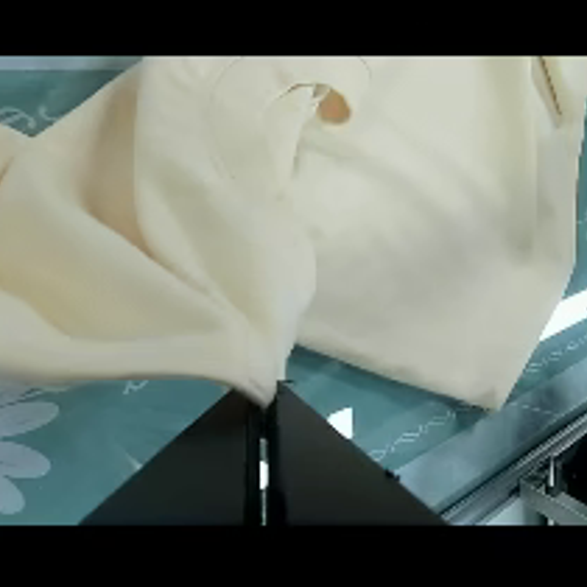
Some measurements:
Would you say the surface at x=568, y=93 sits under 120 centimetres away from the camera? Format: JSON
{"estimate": true}

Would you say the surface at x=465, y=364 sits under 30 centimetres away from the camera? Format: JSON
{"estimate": false}

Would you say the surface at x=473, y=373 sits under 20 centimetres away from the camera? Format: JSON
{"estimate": false}

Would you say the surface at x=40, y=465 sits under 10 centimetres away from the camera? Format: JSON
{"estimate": false}

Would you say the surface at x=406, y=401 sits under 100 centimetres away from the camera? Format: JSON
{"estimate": true}

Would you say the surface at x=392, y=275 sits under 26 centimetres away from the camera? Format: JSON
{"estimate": false}

